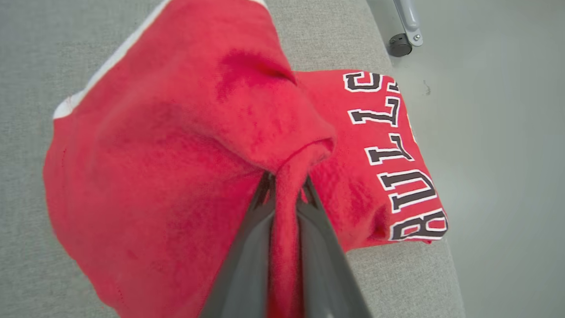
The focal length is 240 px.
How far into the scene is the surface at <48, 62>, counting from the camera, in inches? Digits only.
7.0
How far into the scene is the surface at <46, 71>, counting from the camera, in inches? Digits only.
6.9
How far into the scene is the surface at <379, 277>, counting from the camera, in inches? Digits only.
8.0
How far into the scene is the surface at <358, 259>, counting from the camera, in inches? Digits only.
7.9
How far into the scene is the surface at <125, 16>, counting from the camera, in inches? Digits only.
7.8
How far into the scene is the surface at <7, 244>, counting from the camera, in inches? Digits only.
5.9
